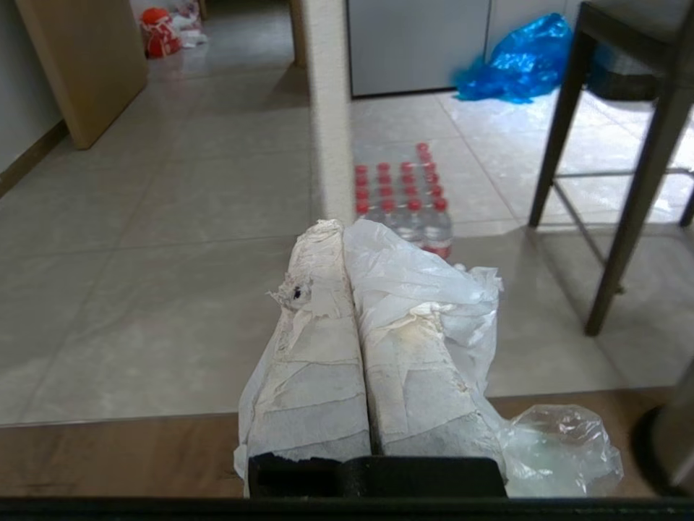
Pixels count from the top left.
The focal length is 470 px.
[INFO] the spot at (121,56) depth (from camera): 245.3 centimeters
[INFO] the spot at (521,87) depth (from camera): 219.5 centimeters
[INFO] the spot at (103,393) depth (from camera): 96.0 centimeters
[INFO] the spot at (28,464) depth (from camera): 83.1 centimeters
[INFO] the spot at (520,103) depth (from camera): 218.8 centimeters
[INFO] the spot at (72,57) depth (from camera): 194.1 centimeters
